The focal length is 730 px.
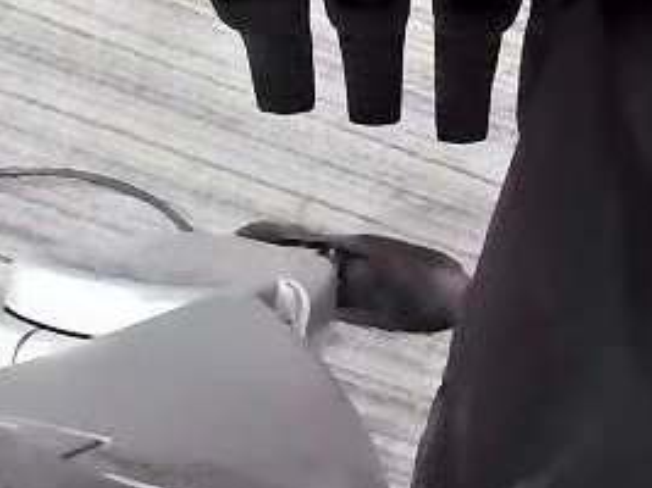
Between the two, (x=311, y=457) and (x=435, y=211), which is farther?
(x=435, y=211)

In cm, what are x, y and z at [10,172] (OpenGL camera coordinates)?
(-23.6, 5.8, -61.2)

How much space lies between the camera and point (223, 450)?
14.8 centimetres

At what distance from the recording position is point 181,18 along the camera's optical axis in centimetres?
60.4

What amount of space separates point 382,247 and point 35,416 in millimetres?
439

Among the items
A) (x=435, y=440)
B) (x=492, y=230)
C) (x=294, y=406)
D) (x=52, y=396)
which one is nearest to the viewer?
(x=492, y=230)

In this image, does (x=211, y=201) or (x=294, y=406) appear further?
(x=211, y=201)

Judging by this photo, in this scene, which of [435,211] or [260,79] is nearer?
[260,79]

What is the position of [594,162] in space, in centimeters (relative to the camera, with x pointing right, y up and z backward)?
(2.4, 0.7, -6.2)

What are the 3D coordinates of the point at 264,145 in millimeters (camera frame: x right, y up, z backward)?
(-46, 80, -599)

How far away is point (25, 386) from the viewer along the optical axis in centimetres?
15.5

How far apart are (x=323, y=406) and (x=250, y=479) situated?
0.185ft

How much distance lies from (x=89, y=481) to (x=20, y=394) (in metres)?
0.049

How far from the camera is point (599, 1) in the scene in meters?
0.058

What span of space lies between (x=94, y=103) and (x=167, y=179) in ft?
0.271

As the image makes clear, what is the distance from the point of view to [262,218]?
0.598 meters

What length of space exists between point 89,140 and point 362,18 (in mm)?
532

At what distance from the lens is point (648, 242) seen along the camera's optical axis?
0.199 feet

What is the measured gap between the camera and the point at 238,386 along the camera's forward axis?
182 millimetres

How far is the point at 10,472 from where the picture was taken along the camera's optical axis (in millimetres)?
104

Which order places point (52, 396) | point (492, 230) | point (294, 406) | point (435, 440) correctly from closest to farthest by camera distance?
1. point (492, 230)
2. point (435, 440)
3. point (52, 396)
4. point (294, 406)

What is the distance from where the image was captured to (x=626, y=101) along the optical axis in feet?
0.185

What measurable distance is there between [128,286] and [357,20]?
0.666 ft
